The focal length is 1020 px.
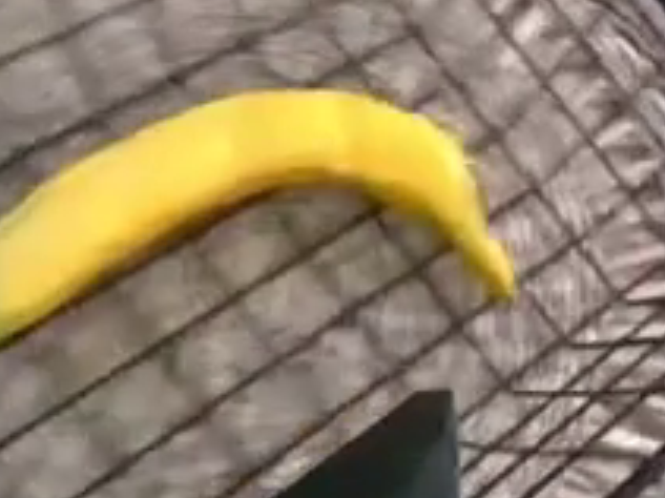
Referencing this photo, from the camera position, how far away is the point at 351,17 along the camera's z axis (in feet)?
1.283

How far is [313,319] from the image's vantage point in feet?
1.151

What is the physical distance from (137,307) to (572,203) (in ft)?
0.520

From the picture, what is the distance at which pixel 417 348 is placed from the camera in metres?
0.352

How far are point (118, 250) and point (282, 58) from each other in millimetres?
98

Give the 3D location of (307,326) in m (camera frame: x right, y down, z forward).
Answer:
(-0.007, 0.025, 0.349)

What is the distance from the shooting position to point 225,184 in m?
0.341

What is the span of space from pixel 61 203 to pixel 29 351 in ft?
0.156

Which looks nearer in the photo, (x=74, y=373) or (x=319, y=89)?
(x=74, y=373)

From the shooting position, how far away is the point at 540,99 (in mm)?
393

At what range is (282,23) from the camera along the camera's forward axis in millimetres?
387

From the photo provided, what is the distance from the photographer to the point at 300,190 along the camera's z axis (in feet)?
1.201

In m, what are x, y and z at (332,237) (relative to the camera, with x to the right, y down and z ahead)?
(0.002, -0.004, 0.362)

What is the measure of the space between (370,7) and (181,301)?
0.133 metres

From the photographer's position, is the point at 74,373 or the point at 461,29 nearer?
the point at 74,373

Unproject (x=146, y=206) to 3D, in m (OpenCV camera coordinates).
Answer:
(-0.054, -0.013, 0.331)

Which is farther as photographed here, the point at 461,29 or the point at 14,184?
the point at 461,29

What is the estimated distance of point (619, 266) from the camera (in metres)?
0.374

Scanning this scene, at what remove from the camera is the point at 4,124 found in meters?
0.360

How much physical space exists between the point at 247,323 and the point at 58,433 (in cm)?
6.4

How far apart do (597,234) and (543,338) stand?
0.158 feet
